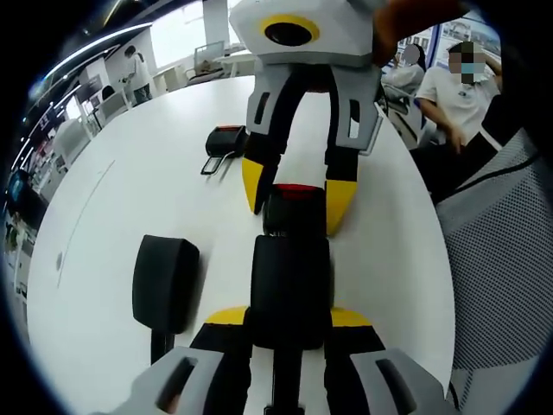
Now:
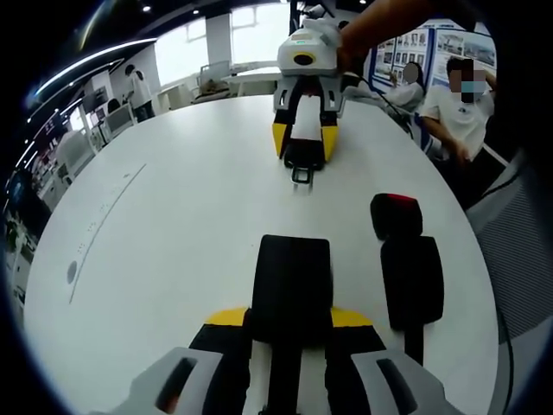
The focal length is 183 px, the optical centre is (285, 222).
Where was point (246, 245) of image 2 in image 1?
[156, 234]
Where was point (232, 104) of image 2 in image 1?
[203, 88]
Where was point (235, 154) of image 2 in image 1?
[178, 145]
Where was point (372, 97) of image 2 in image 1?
hidden
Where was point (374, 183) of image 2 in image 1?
[302, 167]
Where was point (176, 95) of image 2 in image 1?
[173, 76]
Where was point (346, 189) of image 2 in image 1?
hidden
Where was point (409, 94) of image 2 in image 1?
[408, 76]
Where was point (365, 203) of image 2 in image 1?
hidden
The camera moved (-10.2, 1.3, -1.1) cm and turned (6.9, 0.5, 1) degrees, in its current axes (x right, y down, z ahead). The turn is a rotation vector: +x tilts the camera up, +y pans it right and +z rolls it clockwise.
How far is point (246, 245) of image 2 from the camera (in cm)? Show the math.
Match in image 1: (156, 234)
Lens distortion: too large to triangulate
Depth by eye ≈ 16.6 cm
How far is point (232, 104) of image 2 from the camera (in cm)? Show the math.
Match in image 1: (203, 88)
Lens distortion: too large to triangulate
Depth by eye ≈ 49.8 cm
